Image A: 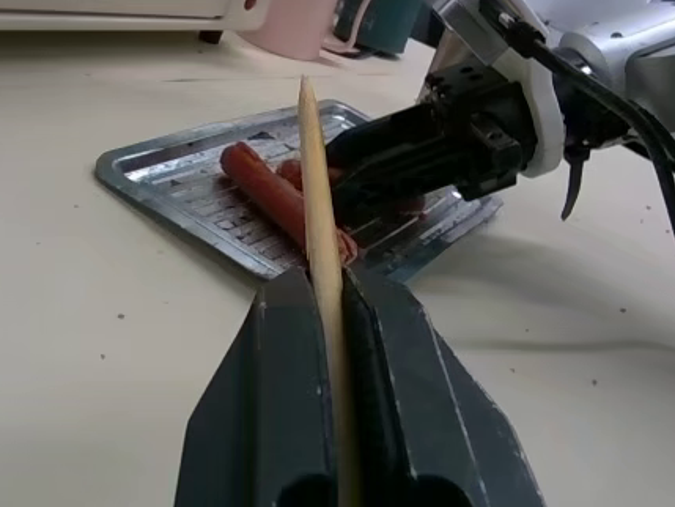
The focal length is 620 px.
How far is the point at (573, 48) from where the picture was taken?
The point at (573, 48) sits about 300 mm away.
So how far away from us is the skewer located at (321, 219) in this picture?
Around 111 mm.
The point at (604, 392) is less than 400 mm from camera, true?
Yes
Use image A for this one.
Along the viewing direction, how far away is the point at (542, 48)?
262 mm from the camera.
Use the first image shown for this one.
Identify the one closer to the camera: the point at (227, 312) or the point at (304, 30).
It looks like the point at (227, 312) is nearer.
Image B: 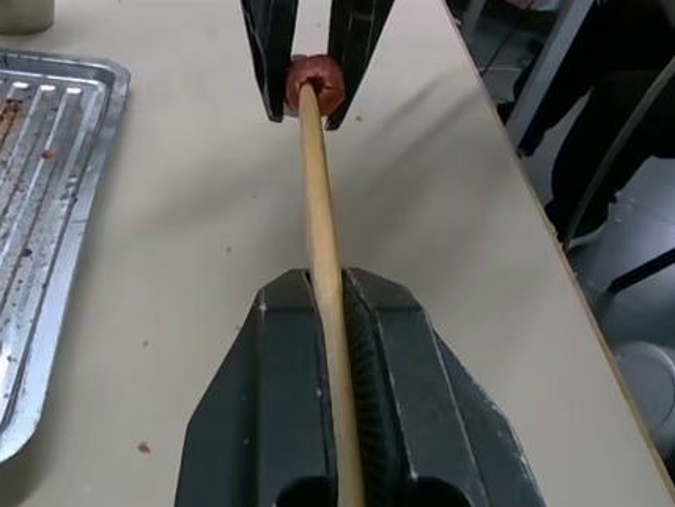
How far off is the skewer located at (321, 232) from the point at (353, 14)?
Around 91 mm.
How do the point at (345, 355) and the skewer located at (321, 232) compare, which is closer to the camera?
The closer one is the point at (345, 355).
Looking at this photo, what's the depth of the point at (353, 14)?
Somewhere near 175 mm.
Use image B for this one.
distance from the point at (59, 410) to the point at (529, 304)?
Just about 184 mm.
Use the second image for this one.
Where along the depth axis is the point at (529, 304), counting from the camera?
262 mm.
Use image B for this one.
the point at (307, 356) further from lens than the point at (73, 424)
No
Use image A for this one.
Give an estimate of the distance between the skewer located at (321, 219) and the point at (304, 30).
roughly 484 mm
